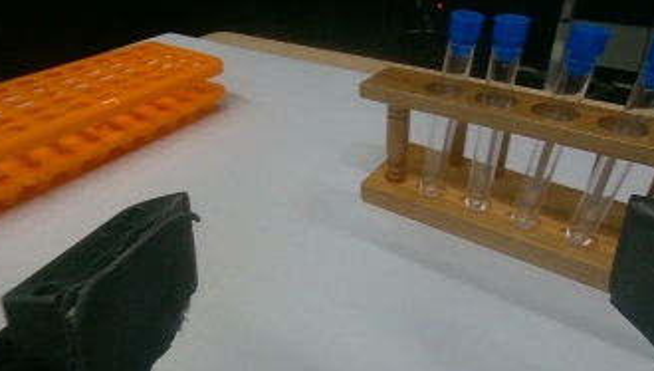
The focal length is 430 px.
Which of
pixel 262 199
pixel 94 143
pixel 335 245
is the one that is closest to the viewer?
pixel 335 245

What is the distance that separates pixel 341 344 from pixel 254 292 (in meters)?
0.06

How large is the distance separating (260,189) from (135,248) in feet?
0.82

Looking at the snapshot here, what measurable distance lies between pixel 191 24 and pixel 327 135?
4.358 ft

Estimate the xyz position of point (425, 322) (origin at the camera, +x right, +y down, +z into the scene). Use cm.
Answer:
(4.9, 6.8, 21.2)

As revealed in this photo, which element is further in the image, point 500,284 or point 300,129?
point 300,129

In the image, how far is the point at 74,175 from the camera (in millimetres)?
350

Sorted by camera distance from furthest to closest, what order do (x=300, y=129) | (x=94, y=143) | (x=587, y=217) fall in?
(x=300, y=129) → (x=94, y=143) → (x=587, y=217)

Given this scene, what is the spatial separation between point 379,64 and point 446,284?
16.22 inches

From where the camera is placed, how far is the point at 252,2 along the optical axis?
1622mm

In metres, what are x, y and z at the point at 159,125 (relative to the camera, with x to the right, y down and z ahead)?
(-0.146, -0.052, 0.388)

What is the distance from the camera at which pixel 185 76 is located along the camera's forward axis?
39.1 cm

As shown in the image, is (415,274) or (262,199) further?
(262,199)

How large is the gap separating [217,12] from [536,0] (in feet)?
3.91

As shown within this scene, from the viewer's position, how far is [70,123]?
1.067 ft

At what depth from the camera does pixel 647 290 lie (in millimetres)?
74

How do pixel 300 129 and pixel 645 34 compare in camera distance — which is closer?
pixel 300 129

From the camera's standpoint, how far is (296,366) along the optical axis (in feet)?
0.65

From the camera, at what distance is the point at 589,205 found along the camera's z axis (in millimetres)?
218

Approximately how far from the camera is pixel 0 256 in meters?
0.28

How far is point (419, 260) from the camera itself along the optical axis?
247 millimetres

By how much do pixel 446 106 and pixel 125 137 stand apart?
266mm

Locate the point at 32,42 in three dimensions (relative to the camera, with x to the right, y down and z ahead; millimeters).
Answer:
(-709, -346, 1087)
